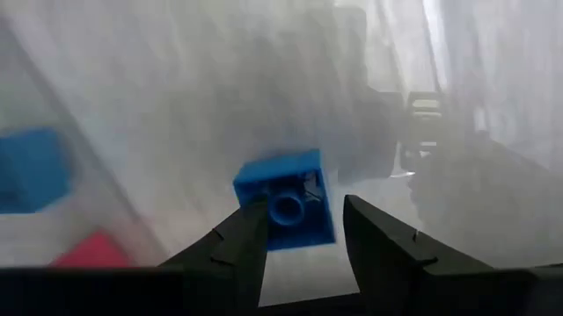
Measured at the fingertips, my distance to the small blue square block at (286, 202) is 1.0 centimetres.
